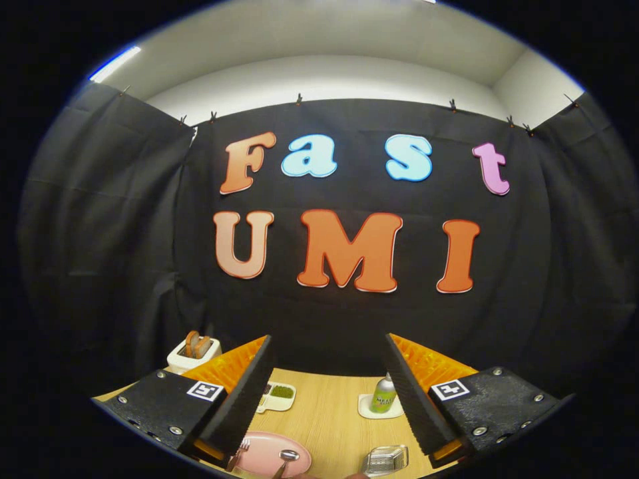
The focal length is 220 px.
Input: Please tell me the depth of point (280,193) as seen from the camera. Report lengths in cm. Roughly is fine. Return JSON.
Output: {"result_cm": 82}
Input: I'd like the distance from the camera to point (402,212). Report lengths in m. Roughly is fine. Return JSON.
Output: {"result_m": 0.71}
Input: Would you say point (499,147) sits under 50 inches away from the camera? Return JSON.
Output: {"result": true}
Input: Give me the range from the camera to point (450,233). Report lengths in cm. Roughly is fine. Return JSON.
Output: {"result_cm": 66}
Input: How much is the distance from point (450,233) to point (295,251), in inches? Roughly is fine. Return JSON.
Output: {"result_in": 22}
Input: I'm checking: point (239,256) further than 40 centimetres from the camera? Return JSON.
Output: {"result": true}
